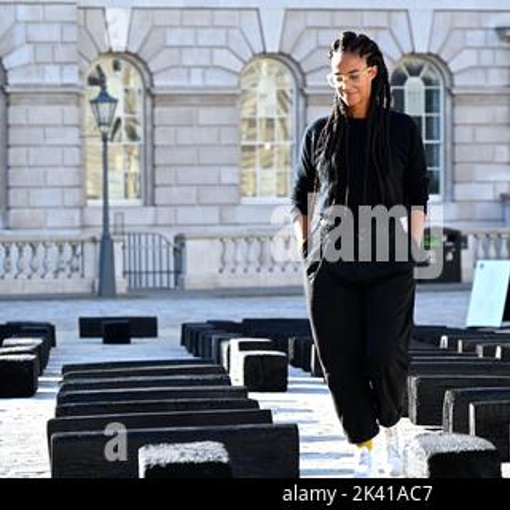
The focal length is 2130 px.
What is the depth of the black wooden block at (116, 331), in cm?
2056.2
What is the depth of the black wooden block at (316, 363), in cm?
1511.7
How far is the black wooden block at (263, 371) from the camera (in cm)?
1339.8
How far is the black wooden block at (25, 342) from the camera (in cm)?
1621.1
